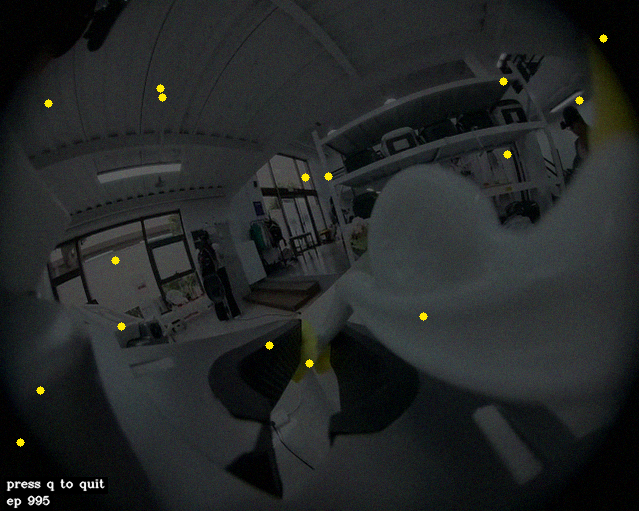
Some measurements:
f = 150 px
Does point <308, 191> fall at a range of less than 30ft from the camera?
yes
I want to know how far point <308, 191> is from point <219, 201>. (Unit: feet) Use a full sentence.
The actual distance between point <308, 191> and point <219, 201> is close to 11.8ft.
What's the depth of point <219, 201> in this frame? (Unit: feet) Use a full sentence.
The depth of point <219, 201> is 11.2ft.
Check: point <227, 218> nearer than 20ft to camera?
yes
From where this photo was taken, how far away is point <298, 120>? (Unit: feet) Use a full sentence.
The distance between the camera and point <298, 120> comes out to 6.2ft.
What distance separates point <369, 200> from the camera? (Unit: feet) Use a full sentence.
In camera coordinates, point <369, 200> has a depth of 4.4ft.
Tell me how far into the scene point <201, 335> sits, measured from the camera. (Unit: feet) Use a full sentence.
The depth of point <201, 335> is 6.4ft.
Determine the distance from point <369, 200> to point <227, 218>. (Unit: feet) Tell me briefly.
Straight-line distance, point <369, 200> to point <227, 218>: 11.6ft.
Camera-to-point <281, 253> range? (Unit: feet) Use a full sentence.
The distance between the camera and point <281, 253> comes out to 14.6ft.
